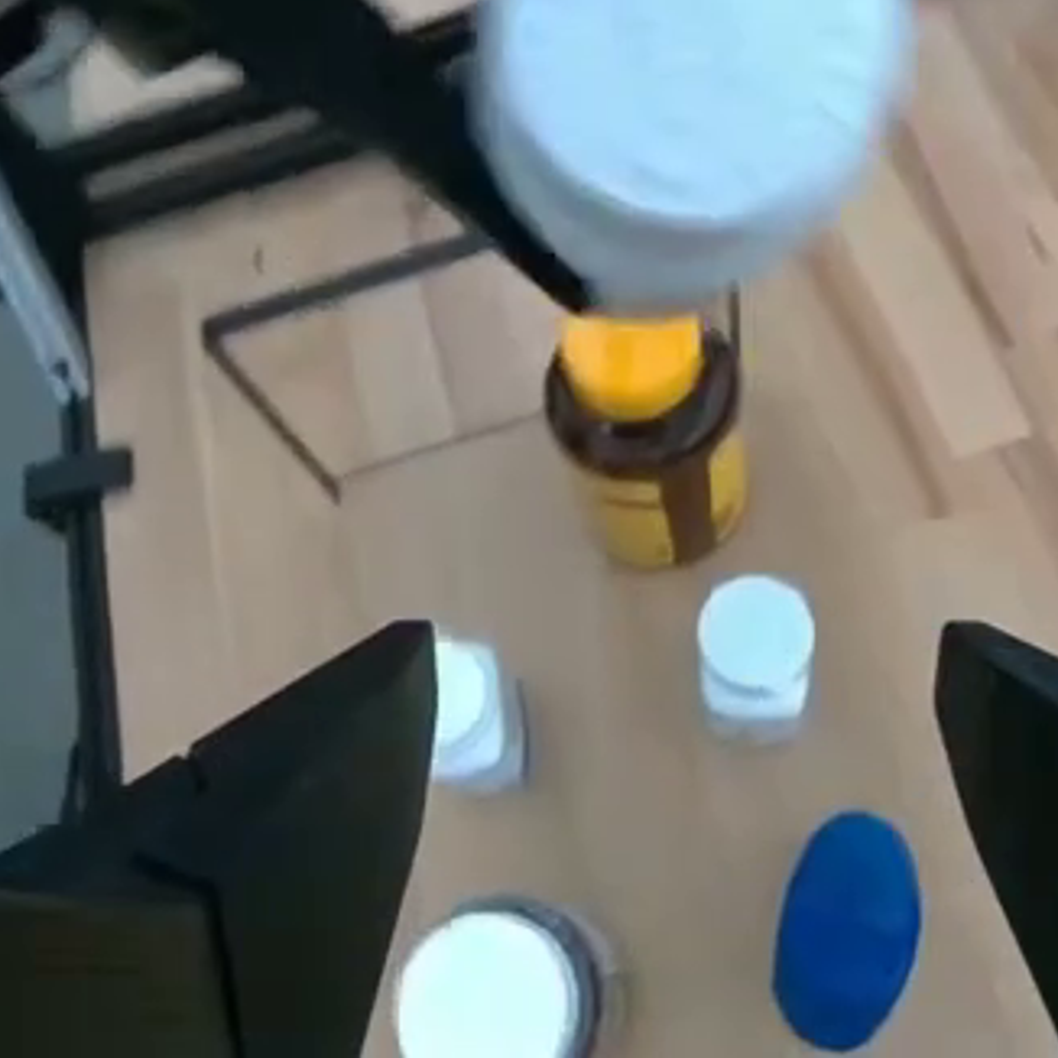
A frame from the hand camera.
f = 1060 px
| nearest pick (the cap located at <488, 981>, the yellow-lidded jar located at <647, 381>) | The cap |
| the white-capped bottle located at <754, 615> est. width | 3.7 centimeters |
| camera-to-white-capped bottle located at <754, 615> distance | 36.7 centimeters |
